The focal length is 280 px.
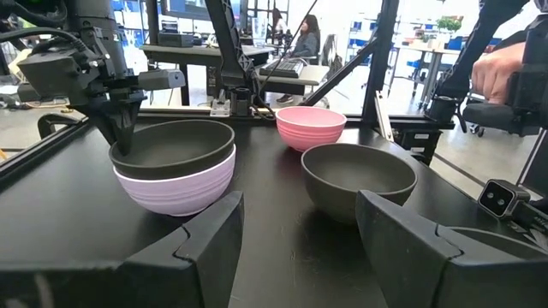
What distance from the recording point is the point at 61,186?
16.61 inches

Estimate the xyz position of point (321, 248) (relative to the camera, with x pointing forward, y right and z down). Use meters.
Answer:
(0.335, 0.055, 0.111)

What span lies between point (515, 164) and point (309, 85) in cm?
290.1

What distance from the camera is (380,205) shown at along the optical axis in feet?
0.290

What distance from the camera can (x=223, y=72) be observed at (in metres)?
0.683

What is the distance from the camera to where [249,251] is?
0.324 m

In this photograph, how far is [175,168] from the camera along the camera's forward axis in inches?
11.82

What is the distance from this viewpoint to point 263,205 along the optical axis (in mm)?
410

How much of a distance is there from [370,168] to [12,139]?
3510mm

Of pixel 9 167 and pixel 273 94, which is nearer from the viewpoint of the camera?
pixel 9 167

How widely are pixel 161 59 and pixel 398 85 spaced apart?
13.225ft

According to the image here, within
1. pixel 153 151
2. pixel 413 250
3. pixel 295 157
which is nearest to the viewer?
pixel 413 250

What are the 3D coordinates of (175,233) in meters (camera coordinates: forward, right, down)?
(0.070, -0.025, 0.020)

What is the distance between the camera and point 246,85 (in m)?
0.714

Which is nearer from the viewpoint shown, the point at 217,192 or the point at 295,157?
the point at 217,192

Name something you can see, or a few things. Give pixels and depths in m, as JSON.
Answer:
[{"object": "black bowl", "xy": [175, 146], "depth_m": 0.416}, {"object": "lavender bowl", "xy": [179, 188], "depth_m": 0.308}]

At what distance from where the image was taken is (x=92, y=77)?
29.5cm

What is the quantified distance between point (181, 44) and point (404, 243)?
1.317 metres
